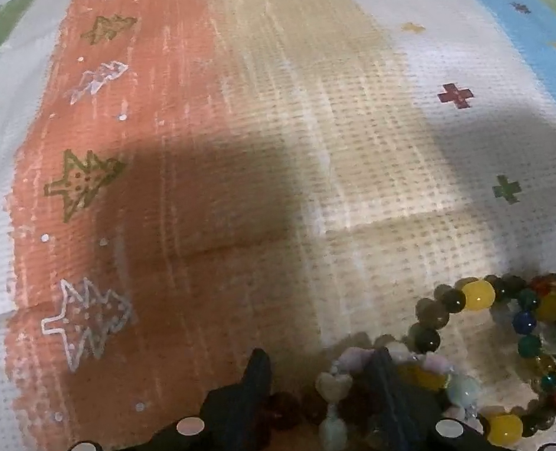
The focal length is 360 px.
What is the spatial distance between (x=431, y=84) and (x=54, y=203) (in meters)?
0.20

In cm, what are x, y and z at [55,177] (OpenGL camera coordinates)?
(-10.9, 2.6, -15.3)

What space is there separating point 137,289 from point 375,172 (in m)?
0.11

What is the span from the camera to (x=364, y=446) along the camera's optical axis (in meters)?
0.10

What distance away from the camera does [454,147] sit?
0.15m

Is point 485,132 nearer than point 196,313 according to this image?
No

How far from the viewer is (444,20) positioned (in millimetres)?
202

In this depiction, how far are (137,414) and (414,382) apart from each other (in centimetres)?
9.8

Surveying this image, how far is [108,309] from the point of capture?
12.5 cm

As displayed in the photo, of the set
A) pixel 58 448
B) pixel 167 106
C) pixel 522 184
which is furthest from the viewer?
pixel 167 106

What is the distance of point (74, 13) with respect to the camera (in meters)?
0.22

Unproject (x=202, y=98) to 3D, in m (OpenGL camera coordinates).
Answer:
(-0.038, 0.063, -0.169)

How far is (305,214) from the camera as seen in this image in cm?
14.0

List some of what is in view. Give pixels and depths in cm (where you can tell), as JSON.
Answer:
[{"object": "pastel bracelet", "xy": [334, 432]}, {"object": "striped cloth", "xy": [372, 119], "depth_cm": 16.1}, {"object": "multicoloured bracelet", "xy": [525, 320]}]

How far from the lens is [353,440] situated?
0.10 meters

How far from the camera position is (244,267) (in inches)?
5.21

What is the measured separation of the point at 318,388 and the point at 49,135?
0.597 feet

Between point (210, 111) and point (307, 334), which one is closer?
point (307, 334)
